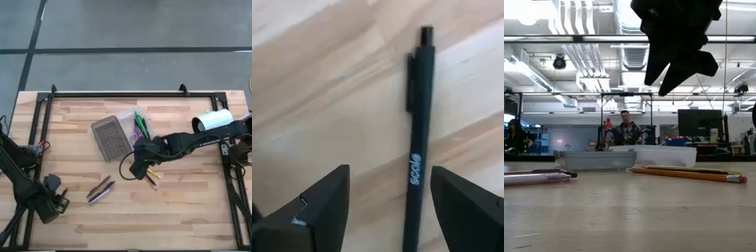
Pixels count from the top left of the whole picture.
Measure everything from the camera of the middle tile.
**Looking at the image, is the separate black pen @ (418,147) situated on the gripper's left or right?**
Going by the photo, right.

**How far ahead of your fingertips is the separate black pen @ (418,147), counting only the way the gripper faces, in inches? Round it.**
Looks like 1 in.

